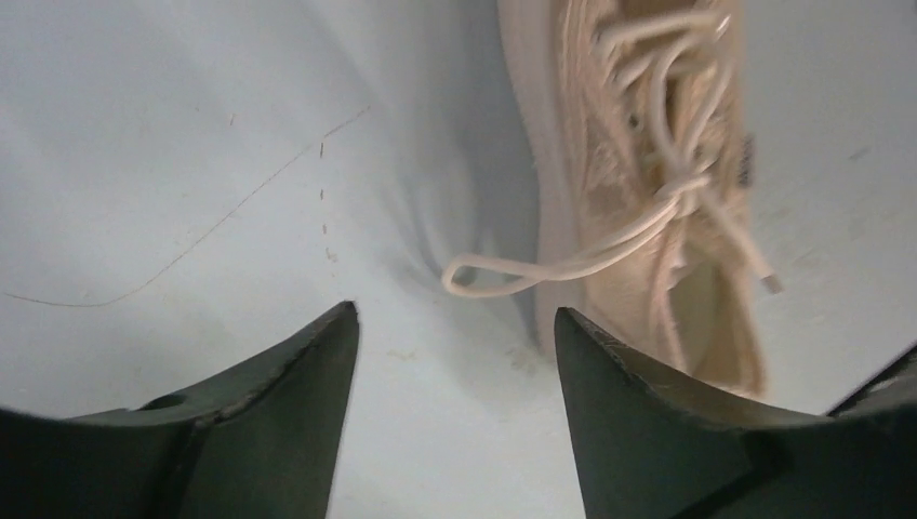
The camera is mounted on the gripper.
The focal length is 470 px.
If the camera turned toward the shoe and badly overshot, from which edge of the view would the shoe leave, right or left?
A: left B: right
A
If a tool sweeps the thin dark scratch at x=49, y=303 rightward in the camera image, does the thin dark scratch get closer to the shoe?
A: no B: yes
B
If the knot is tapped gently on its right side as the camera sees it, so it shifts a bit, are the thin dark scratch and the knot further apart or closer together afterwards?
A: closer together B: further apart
A
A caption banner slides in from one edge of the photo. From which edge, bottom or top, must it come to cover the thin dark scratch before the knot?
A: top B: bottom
B
